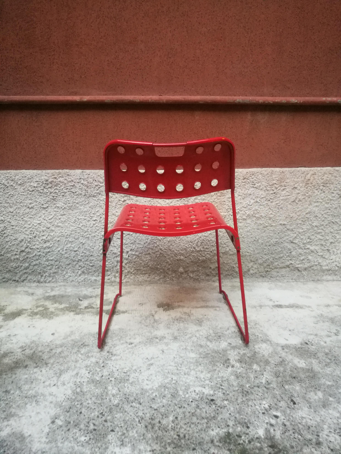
How far from the chair leg near 102,294 is the perforated chair backrest near 169,168? Roughly is fine. Spell it out.
Answer: Fifty-five centimetres.
Need the closer of pixel 169,189 and pixel 318,139 to the camera.
Answer: Pixel 169,189.
What's the range from the camera to the perforated chair backrest? Roughly is fine. Spell it out.
Answer: One hundred fifteen centimetres.
